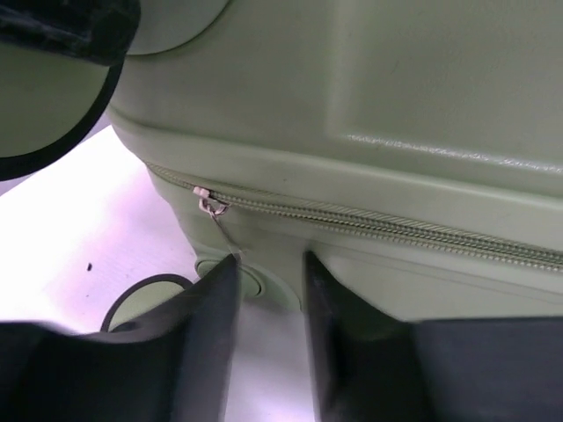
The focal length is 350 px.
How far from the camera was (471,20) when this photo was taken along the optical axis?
0.257ft

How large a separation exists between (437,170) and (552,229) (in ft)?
0.13

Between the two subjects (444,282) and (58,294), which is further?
(58,294)

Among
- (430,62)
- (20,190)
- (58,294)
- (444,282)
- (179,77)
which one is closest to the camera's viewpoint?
(430,62)

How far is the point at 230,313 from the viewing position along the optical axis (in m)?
0.11

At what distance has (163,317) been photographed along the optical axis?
0.252 feet

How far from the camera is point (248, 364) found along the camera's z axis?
0.619 ft

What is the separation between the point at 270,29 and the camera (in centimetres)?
9.0

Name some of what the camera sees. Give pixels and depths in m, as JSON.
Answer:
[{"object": "closed zipper", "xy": [378, 227], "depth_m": 0.119}]

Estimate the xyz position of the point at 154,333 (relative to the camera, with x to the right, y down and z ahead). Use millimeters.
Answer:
(-24, 23, 64)

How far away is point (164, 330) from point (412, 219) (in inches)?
3.27

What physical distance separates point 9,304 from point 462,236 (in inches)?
10.58

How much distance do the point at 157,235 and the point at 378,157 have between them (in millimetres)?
199

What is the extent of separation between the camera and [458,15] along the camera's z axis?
0.08m

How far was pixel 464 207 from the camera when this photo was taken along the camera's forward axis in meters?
0.10

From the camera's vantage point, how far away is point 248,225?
0.463 ft

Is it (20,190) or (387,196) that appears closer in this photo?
(387,196)

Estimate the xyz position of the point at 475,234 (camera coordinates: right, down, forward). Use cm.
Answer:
(6.3, 0.8, 11.0)
